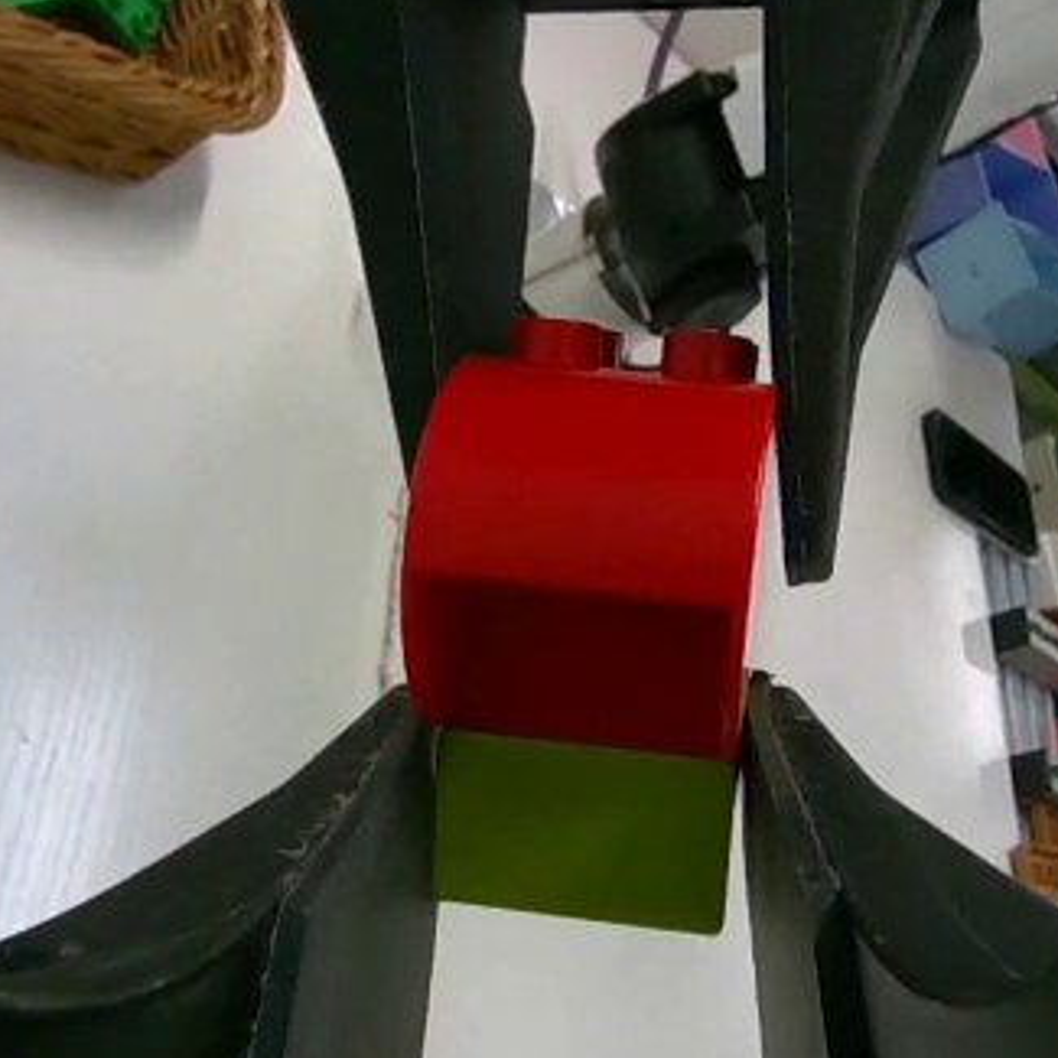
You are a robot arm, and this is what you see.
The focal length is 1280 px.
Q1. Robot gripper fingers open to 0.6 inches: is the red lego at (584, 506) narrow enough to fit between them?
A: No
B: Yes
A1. A: No

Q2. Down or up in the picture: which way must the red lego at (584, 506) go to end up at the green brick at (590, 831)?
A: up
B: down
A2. B: down

